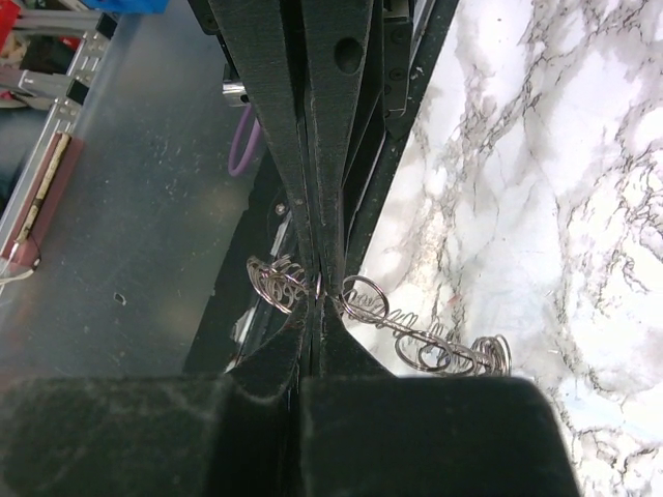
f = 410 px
Query: Now find how far the spot at pixel (565, 240) is from the spot at pixel (388, 158). Answer in centimetres.
Result: About 17.3 centimetres apart.
Query: what is distance of the spot at pixel (617, 154) to the camera
Answer in centimetres.
Result: Roughly 31.8 centimetres from the viewpoint.
Query: In this photo, does the spot at pixel (388, 158) lie less than 20 centimetres from the point the shot was taken from? (yes/no)
Result: no
Query: So how far away from us is the spot at pixel (531, 287) in this picture in centimetres?
Result: 32.2 centimetres, roughly.
Query: Compute the depth of the spot at pixel (190, 55) in camera coordinates. Answer in centimetres.
Result: 55.7 centimetres from the camera.
Query: Next, the distance between the spot at pixel (531, 287) and the spot at pixel (617, 154). Answer in centimetres.
Result: Best guess: 12.5 centimetres.
Query: am i right that the spot at pixel (414, 71) is further from camera than the spot at pixel (564, 299)
(yes/no)
Result: yes
Query: Does the spot at pixel (565, 240) fall at a range of less than 44 centimetres from the camera? (yes/no)
Result: yes
